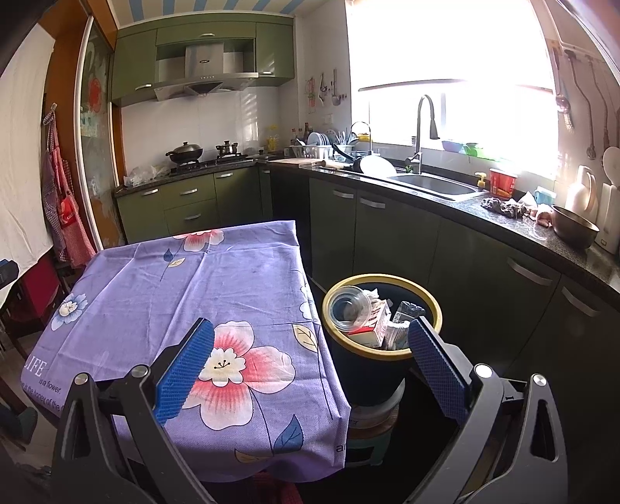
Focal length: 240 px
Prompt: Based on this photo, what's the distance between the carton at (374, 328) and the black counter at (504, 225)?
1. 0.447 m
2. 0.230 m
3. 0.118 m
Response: 1

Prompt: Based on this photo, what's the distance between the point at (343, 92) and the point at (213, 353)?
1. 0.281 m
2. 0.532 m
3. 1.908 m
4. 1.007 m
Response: 3

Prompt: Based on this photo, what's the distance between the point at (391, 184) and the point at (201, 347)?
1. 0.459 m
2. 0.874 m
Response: 2

